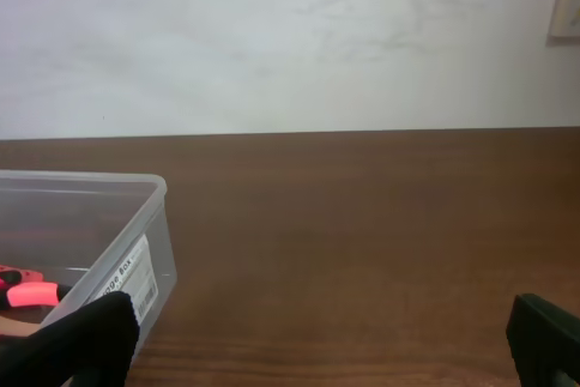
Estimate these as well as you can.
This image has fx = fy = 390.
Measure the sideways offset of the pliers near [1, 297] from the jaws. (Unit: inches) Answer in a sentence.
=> The lateral offset of the pliers near [1, 297] from the gripper fingertips is 9.7 in to the left.
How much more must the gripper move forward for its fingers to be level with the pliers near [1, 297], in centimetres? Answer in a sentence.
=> Looking down the gripper's axis, the fingertips are behind the pliers near [1, 297] by 15.3 cm.
